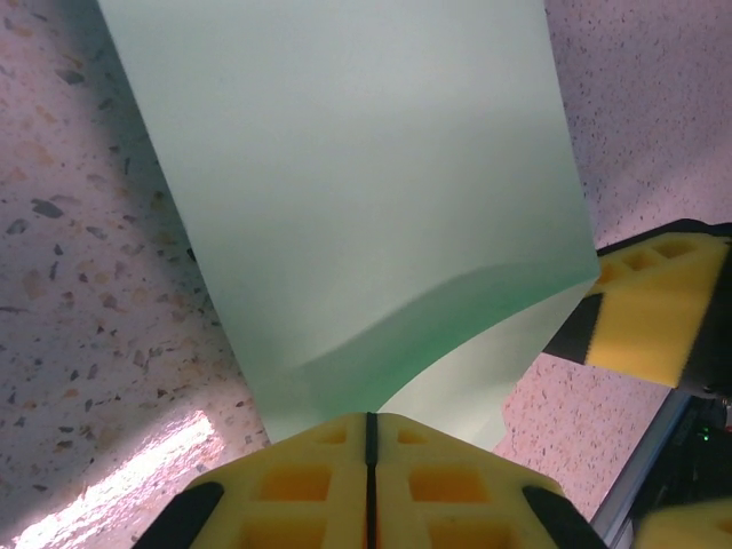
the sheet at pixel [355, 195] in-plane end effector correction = Left: 0.4 centimetres, up: 4.1 centimetres
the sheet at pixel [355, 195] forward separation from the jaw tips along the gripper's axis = 3.5 centimetres
